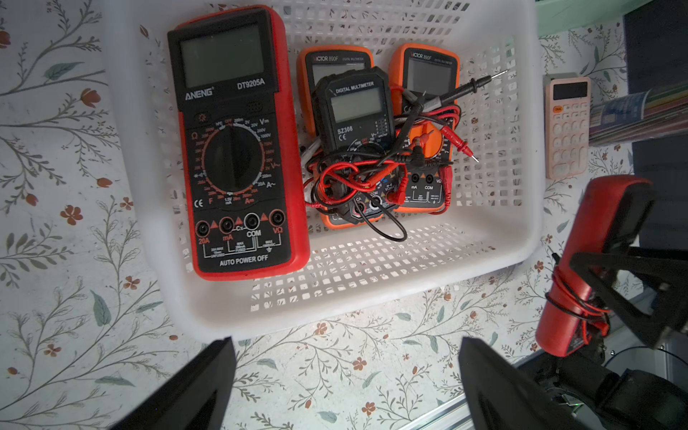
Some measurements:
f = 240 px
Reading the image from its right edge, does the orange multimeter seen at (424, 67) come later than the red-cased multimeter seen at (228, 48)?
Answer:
no
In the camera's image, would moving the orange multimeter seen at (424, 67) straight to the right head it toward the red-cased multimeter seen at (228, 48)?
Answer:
no
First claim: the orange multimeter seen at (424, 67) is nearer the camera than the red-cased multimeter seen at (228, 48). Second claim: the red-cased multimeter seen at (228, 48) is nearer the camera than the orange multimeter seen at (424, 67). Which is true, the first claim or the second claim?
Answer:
the second claim
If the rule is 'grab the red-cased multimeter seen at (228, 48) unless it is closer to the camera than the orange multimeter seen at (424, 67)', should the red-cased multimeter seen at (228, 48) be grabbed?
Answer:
no
